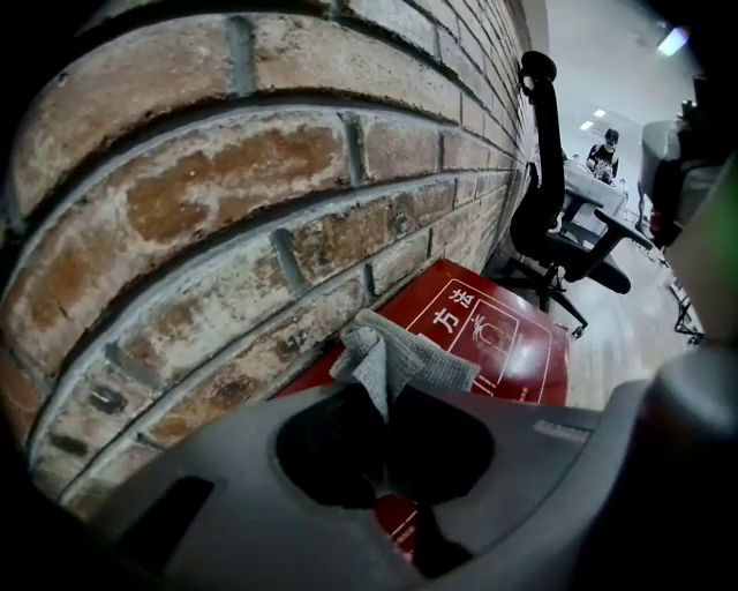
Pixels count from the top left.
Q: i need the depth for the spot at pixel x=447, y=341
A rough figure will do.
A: Somewhere near 13 cm.
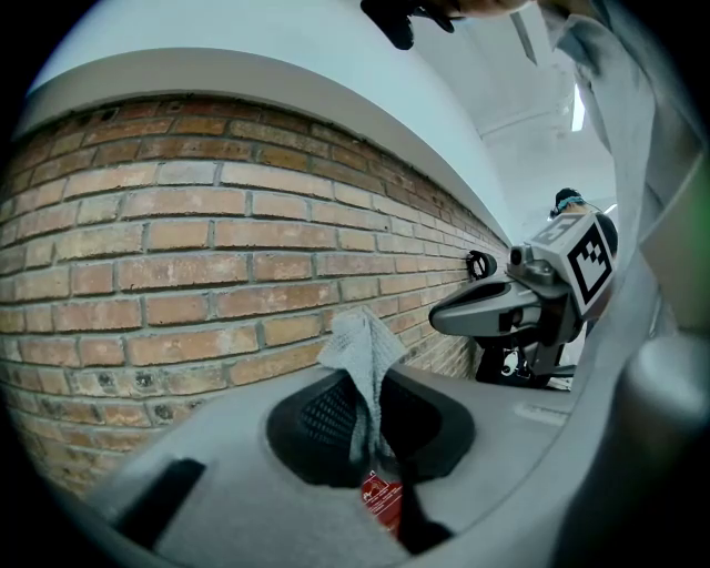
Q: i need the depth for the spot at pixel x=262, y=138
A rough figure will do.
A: Somewhere near 26 cm.
